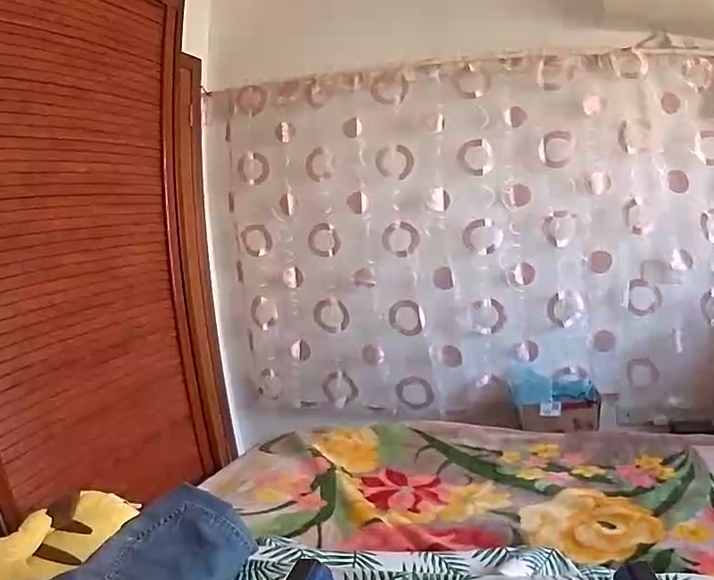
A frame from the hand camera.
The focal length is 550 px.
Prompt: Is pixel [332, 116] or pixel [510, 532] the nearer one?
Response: pixel [510, 532]

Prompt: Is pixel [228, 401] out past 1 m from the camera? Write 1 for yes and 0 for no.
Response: 1

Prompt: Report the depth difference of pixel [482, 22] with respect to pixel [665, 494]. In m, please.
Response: around 0.98 m

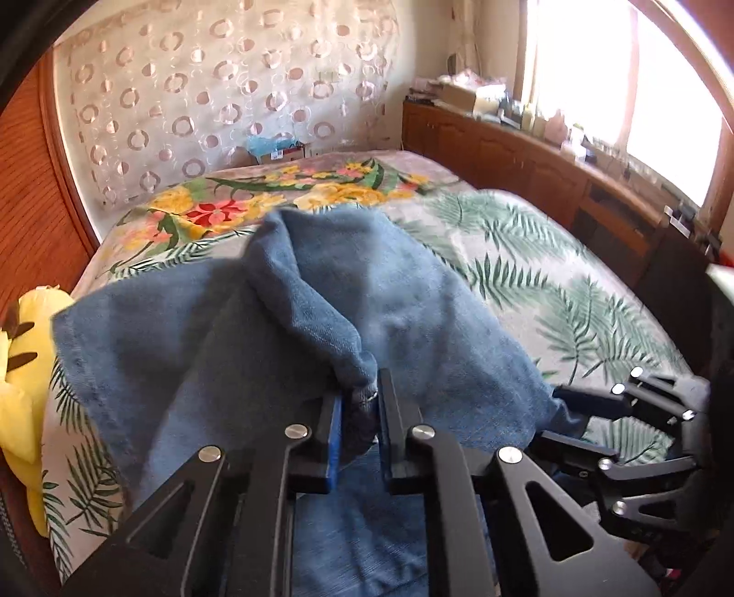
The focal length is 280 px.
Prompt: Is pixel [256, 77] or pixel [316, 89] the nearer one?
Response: pixel [256, 77]

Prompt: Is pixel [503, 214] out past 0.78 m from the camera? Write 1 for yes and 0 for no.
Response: 0

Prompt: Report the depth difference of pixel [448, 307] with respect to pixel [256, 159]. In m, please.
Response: around -1.34 m

